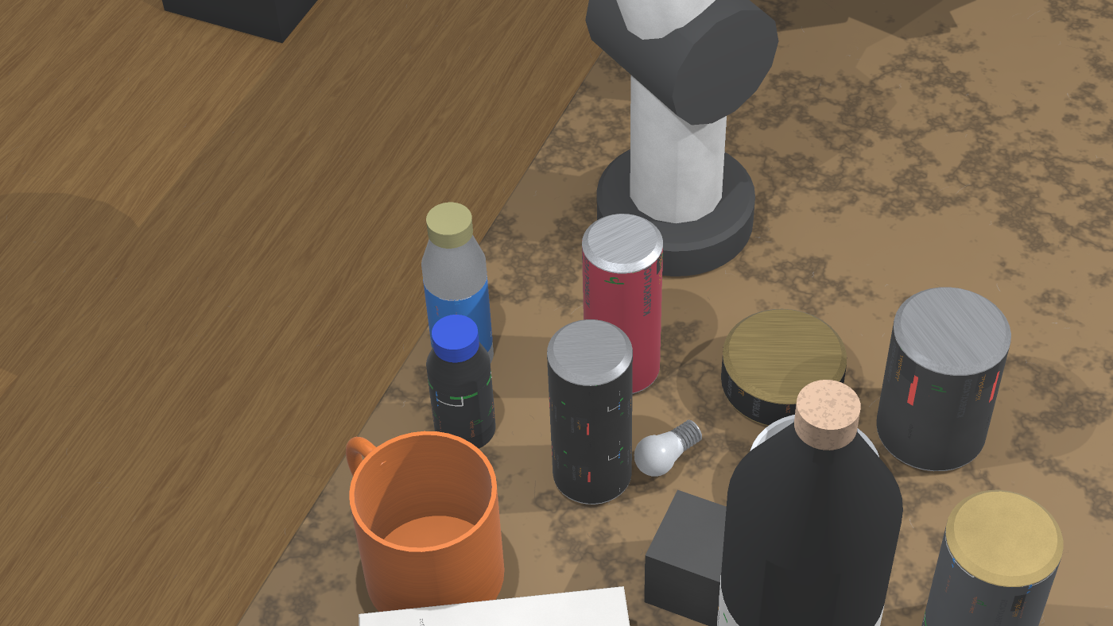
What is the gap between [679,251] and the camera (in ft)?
4.21

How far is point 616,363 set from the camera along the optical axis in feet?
3.55

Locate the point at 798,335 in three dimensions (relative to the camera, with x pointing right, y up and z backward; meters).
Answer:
(0.167, -0.016, -1.222)

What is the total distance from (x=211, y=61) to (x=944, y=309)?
1525mm

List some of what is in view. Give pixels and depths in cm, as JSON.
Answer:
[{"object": "can", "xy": [942, 377], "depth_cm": 110.9}]

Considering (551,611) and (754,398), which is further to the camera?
(754,398)

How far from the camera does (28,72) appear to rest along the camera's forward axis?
2.43 meters

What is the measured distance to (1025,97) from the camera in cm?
142.7

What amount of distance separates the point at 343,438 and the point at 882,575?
1178 millimetres

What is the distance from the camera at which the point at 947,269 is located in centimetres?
130.6

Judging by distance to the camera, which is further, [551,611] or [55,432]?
[55,432]

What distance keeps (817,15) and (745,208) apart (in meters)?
0.28

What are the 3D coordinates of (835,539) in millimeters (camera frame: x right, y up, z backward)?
(135, -110, -856)

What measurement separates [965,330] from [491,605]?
1.134 ft

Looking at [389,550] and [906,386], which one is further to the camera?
[906,386]

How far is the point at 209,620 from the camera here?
72.60 inches

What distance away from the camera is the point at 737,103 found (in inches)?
47.65

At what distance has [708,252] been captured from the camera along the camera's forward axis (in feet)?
4.23
